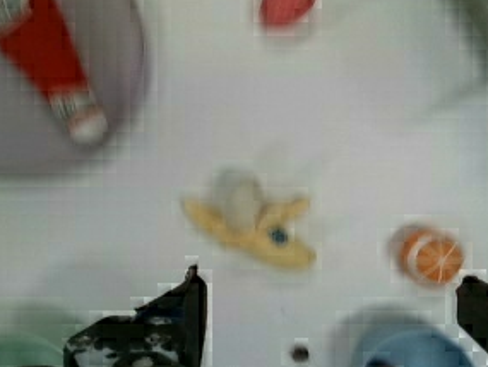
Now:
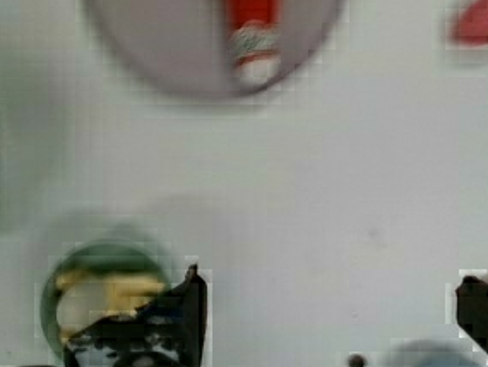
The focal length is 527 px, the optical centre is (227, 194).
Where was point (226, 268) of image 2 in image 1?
[398, 218]
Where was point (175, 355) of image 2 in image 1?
on the gripper
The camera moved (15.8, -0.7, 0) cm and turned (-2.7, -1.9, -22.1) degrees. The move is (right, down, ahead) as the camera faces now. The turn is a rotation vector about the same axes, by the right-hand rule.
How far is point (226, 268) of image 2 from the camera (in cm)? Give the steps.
Same point in image 1: (398, 218)
Lens distortion: small
Without the rotation = (398, 218) rotated by (2.7, 1.9, 22.1) degrees = (399, 260)
Parallax in x = 399 - 226 = 173 px
Pixels from centre = 399 - 227 = 172 px
Depth = (focal length * move right - pixels from centre * move ahead) / parallax = (527 * 15.8 - 172 * 0) / 173 = (8326.6 - 0) / 173 = 8326.6 / 173 = 48.1 cm
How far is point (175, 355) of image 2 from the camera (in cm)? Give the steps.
Same point in image 1: it moves with the camera, so can't triangulate
Estimated depth ≈ 10.7 cm
